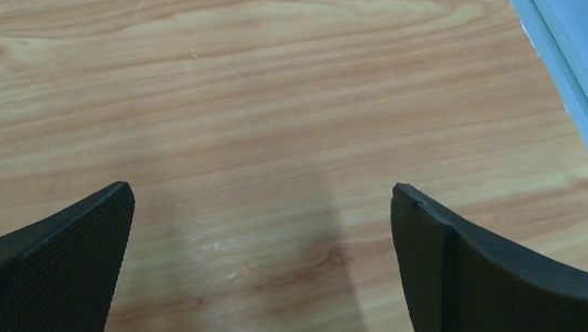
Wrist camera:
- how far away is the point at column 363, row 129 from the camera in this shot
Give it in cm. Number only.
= 20.9
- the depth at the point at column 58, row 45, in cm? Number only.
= 18.6
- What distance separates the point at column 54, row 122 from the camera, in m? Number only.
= 0.176
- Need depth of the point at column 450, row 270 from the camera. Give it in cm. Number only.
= 10.2
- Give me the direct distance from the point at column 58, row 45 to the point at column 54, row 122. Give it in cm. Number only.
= 3.5
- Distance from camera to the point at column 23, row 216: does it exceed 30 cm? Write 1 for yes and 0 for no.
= 0
